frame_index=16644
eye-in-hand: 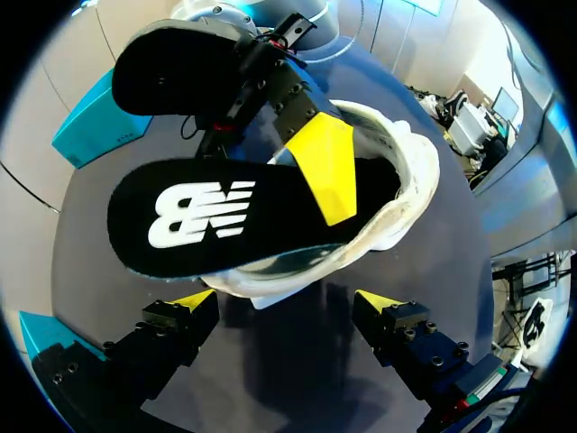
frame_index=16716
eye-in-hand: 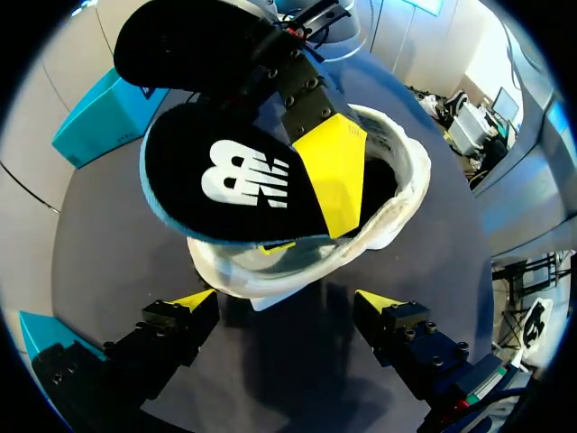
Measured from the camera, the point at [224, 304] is 18 centimeters away.
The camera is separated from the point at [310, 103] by 7 centimeters.
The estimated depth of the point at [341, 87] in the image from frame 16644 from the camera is 32 centimeters.
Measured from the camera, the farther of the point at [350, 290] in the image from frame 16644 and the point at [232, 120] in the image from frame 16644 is the point at [350, 290] in the image from frame 16644.
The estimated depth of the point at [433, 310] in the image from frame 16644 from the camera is 17 centimeters.
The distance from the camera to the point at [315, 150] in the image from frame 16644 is 7 centimeters.
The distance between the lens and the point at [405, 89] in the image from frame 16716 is 35 centimeters.
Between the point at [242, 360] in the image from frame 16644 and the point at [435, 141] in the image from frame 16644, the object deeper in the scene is the point at [435, 141] in the image from frame 16644.
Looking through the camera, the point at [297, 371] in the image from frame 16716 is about 16 centimeters away.
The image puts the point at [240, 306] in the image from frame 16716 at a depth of 18 centimeters.
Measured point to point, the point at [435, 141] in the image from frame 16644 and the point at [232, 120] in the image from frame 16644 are 39 centimeters apart.
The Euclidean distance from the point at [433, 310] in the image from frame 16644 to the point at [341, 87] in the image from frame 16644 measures 43 centimeters.
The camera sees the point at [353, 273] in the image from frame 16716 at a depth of 19 centimeters.
